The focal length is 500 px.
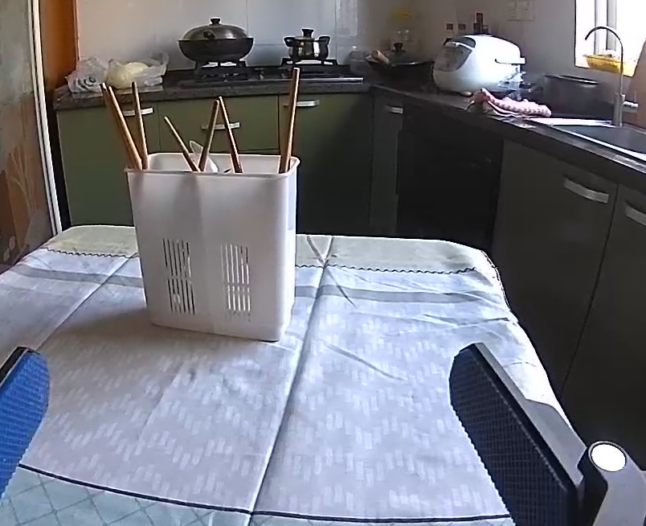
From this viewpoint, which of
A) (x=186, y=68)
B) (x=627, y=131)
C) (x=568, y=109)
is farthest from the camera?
(x=186, y=68)

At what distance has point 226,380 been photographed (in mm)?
387

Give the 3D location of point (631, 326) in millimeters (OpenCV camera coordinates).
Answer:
(592, 132, 805)

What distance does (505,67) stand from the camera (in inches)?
60.35

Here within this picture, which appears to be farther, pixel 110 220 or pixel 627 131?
pixel 110 220

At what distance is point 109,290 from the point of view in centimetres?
50.5

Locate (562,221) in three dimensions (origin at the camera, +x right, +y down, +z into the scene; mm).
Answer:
(522, -78, 984)

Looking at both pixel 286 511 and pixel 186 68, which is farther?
pixel 186 68

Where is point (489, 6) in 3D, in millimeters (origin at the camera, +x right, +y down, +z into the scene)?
(748, -1050, 1820)

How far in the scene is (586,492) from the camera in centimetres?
7.0

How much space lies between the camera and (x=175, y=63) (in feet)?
6.824

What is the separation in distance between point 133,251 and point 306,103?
1385 millimetres

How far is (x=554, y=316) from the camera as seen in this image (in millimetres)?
1042

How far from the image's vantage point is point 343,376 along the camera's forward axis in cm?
39.8

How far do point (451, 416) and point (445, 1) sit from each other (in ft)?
7.229

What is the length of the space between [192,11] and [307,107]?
797mm

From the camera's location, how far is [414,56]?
2016 millimetres

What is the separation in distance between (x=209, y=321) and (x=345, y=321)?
5.05 inches

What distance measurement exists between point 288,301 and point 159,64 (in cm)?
180.8

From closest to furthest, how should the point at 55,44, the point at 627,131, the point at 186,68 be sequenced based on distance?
the point at 627,131 → the point at 55,44 → the point at 186,68

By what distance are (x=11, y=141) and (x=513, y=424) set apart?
1.508m

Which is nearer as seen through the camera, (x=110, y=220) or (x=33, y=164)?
(x=33, y=164)

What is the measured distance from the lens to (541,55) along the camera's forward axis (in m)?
1.619
